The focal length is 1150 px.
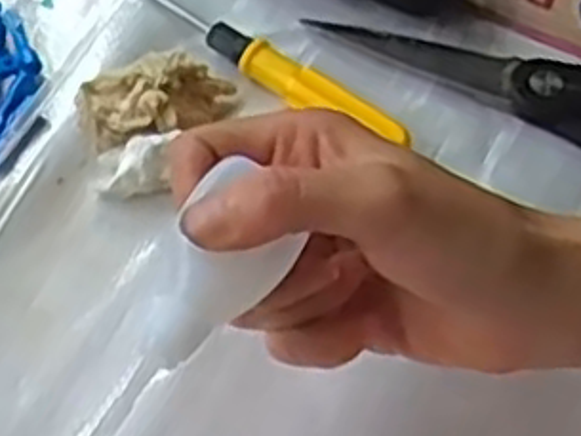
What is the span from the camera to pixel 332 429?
40.5cm

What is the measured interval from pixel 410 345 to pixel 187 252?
0.284 feet

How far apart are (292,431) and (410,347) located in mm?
56

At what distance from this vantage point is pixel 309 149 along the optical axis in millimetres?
365

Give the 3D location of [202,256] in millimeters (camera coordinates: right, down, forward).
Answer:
(-26, 11, 332)

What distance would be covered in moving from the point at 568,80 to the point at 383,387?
172 mm

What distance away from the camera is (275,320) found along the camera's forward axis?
36.1 centimetres

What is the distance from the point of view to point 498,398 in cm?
41.3

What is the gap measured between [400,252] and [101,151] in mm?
171

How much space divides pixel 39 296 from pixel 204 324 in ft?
0.39

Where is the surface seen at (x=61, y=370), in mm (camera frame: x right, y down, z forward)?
(-81, 54, 407)

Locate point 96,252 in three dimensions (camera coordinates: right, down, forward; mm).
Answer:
(-76, 13, 446)

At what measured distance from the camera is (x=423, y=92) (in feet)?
1.65

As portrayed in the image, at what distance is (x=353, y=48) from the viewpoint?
51.4cm

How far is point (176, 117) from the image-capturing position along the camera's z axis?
467 mm

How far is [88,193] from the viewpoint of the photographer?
45.7 centimetres

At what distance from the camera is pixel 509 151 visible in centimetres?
48.9

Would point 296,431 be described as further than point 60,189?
No

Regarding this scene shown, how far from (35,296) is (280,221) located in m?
0.14
